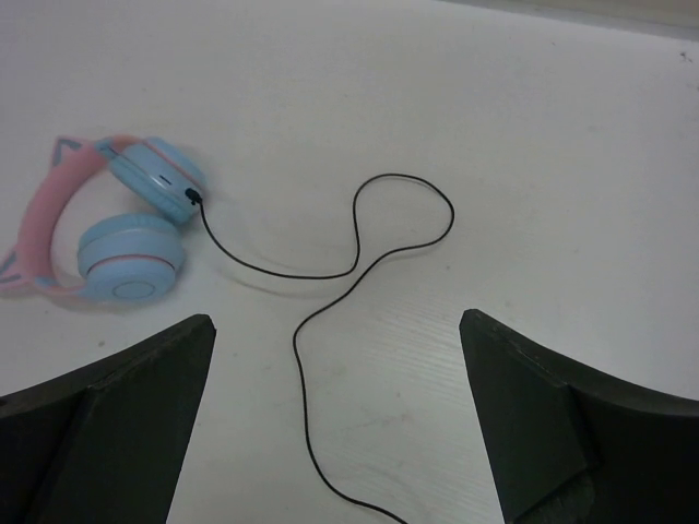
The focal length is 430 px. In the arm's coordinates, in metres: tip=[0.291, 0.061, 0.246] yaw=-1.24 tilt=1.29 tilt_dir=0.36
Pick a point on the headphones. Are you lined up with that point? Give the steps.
Headphones: pixel (129, 253)
Going straight down, the gripper lands at: (371, 400)
Offset right in the picture ≈ -0.185 m
Offset up in the picture ≈ 0.105 m
Picture right, in the arm's axes = (cos(yaw), sin(yaw)) = (cos(-1.24), sin(-1.24)) = (0.325, -0.946)
Picture up, in the arm's axes = (-sin(yaw), cos(yaw)) = (0.946, 0.325)
Move = offset right × picture right + offset up × picture up = -0.185 × (0.325, -0.946) + 0.105 × (0.946, 0.325) = (0.039, 0.209) m
New position = tip + move = (0.291, 0.061) + (0.039, 0.209) = (0.330, 0.270) m
Length of the move = √(0.039² + 0.209²) = 0.213 m
Lined up (within 0.02 m)? 0.213 ≥ 0.02, so no
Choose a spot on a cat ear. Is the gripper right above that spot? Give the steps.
Cat ear: pixel (67, 146)
Going straight down, the gripper lands at: (371, 400)
Offset right in the picture ≈ -0.310 m
Offset up in the picture ≈ 0.253 m
Picture right, in the arm's axes = (cos(yaw), sin(yaw)) = (cos(-1.24), sin(-1.24)) = (0.325, -0.946)
Picture up, in the arm's axes = (-sin(yaw), cos(yaw)) = (0.946, 0.325)
Move = offset right × picture right + offset up × picture up = -0.310 × (0.325, -0.946) + 0.253 × (0.946, 0.325) = (0.139, 0.375) m
New position = tip + move = (0.291, 0.061) + (0.139, 0.375) = (0.430, 0.436) m
Length of the move = √(0.139² + 0.375²) = 0.400 m
Lined up (within 0.02 m)? 0.400 ≥ 0.02, so no
